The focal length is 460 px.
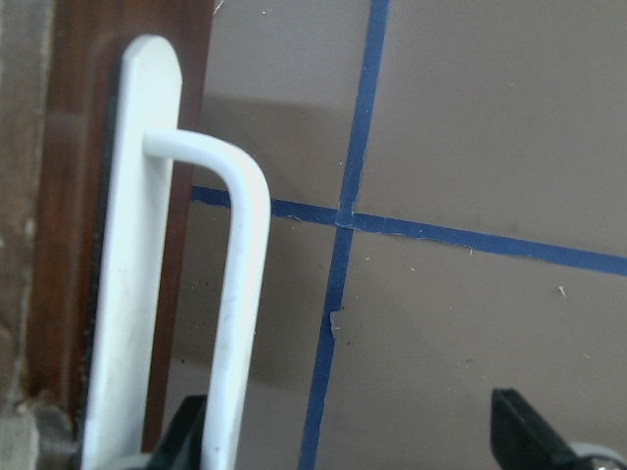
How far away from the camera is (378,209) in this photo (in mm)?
257

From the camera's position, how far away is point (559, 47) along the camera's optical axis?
237 millimetres

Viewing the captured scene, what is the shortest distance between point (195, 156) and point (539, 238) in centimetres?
20.3

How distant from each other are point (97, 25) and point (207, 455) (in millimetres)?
108

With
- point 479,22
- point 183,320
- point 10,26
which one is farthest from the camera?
point 183,320

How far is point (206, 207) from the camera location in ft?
0.890

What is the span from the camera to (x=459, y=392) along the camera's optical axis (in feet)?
0.851

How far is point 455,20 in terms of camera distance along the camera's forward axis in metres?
0.243

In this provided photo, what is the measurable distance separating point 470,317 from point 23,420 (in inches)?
8.45

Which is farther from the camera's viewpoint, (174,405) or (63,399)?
(174,405)

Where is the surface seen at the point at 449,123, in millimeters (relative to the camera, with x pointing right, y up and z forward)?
(73, 61, 248)

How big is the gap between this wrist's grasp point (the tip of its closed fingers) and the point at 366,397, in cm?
11.4

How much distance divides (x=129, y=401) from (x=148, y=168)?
0.210ft

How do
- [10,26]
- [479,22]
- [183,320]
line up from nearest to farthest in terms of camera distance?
[10,26] < [479,22] < [183,320]

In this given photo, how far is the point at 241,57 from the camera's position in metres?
0.261

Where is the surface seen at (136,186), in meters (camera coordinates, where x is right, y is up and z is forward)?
(-0.045, 0.013, 0.115)

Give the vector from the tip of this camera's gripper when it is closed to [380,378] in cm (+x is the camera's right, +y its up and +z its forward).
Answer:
(2.6, -2.5, 10.5)

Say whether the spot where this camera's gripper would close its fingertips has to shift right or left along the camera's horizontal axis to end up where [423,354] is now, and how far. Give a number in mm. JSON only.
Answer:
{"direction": "right", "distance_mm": 50}

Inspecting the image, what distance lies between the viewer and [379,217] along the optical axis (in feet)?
0.844

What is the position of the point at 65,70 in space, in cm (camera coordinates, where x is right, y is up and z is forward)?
(-5.4, 3.6, 9.8)

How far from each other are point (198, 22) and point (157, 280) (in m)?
0.081

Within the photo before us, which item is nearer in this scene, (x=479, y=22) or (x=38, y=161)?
(x=38, y=161)

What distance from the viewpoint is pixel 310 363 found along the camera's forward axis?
0.270 m

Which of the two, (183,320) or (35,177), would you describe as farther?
(183,320)

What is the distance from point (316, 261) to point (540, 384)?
0.465 feet

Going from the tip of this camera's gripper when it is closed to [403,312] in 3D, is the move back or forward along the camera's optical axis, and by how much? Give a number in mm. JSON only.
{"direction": "forward", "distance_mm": 100}

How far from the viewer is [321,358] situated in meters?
0.269
